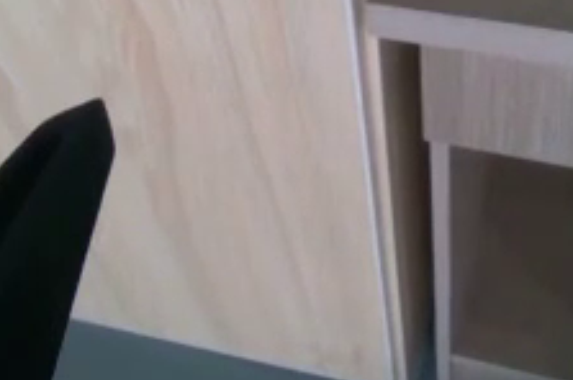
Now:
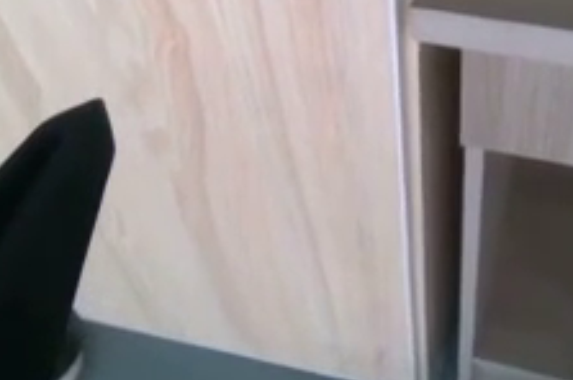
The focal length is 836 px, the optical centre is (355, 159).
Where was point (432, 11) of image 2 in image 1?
[389, 7]
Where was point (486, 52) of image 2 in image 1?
[444, 48]
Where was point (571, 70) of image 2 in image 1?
[526, 65]
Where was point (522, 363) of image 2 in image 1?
[501, 360]
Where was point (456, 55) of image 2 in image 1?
[414, 50]
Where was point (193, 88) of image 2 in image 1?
[161, 85]
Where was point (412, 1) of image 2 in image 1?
out of view
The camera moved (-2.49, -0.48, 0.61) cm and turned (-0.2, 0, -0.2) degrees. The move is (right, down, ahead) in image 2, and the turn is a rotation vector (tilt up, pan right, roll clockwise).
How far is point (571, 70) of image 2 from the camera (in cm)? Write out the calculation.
Same point in image 1: (526, 65)
Lens distortion: small
Corrected for the turn = (526, 65) rotated by (0.2, 0, 0.2) degrees = (526, 63)
Parallax in x = 526 − 571 = -45 px
Pixels from centre = 526 − 355 = 171 px
Depth = (focal length × move right − pixels from centre × move ahead) ÷ parallax = (836 × (-2.49) − 171 × 0.61) ÷ (-45) = (-2081.64 − 104.31) ÷ (-45) = -2185.95 ÷ (-45) = 48.6 cm
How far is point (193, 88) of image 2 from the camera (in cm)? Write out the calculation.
Same point in image 1: (161, 85)
Lens distortion: small
Corrected for the turn = (161, 85) rotated by (0.2, 0, 0.2) degrees = (161, 81)
Parallax in x = 161 − 193 = -32 px
Pixels from centre = 161 − 355 = -194 px
Depth = (focal length × move right − pixels from centre × move ahead) ÷ parallax = (836 × (-2.49) − (-194) × 0.61) ÷ (-32) = (-2081.64 − (-118.34)) ÷ (-32) = -1963.3 ÷ (-32) = 61.4 cm
